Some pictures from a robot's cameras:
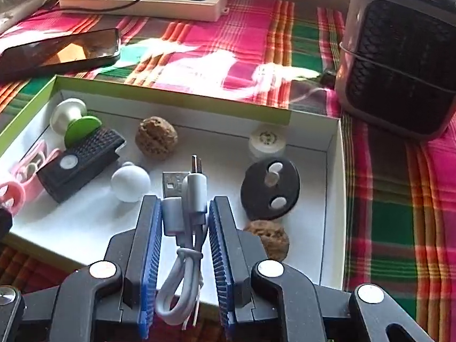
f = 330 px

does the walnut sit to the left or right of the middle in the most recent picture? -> left
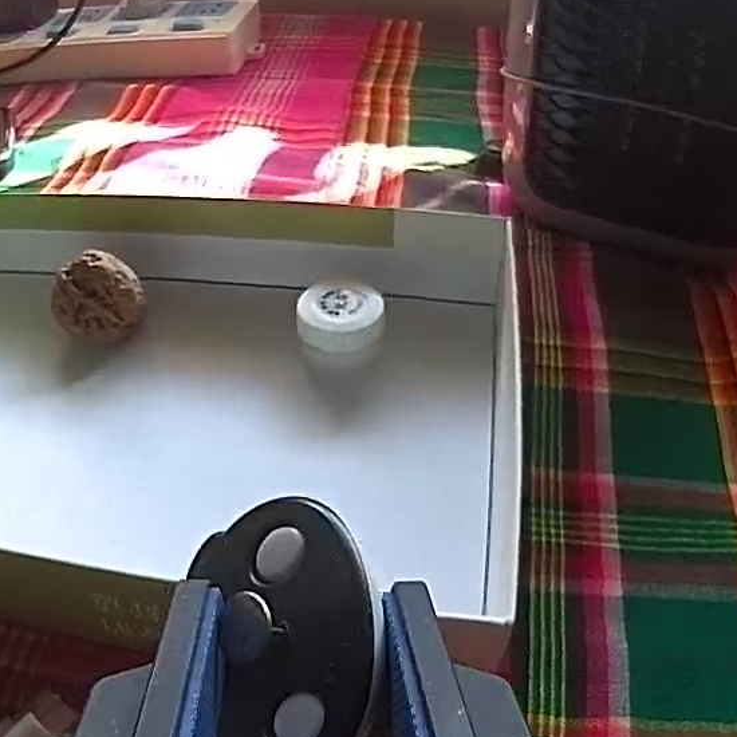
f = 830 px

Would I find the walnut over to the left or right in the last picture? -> left
